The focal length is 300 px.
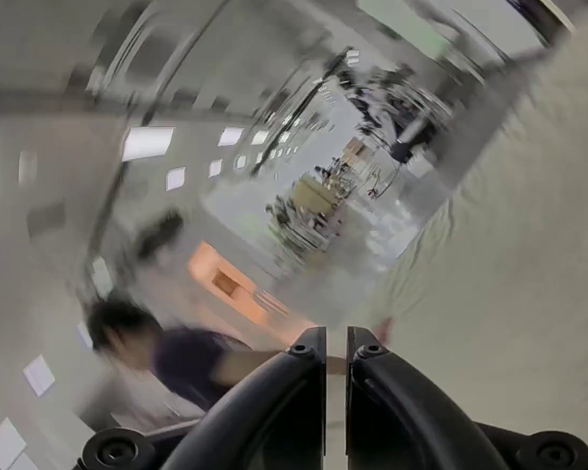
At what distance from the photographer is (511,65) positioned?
6.361 ft

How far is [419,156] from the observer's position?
2901 millimetres

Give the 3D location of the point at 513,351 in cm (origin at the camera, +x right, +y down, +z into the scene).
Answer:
(30.5, 18.0, 34.1)

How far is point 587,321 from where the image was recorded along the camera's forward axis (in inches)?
9.47

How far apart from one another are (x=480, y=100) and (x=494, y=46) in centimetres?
91.3

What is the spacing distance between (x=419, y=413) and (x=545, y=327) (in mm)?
400

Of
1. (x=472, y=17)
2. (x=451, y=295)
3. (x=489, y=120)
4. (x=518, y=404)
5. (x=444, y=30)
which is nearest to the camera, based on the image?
(x=518, y=404)

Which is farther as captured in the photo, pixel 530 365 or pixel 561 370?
pixel 530 365

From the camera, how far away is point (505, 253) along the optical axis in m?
0.474

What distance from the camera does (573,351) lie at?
0.786 feet

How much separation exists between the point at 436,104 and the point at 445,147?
4.999 ft

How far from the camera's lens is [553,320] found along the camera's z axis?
296 mm

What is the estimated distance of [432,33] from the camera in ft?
9.449

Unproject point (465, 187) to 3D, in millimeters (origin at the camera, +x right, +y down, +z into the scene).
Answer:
(490, -130, 772)

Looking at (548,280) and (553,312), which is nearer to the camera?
(553,312)

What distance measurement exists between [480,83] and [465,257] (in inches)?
117.82

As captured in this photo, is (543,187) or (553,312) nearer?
(553,312)

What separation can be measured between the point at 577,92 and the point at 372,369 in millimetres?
756

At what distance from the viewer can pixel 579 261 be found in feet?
0.961

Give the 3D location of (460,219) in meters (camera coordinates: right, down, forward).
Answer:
(0.432, -0.032, 0.710)

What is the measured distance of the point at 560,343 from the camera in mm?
267

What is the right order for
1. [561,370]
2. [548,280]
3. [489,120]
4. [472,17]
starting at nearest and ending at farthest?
[561,370] < [548,280] < [489,120] < [472,17]

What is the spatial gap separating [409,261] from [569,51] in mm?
802
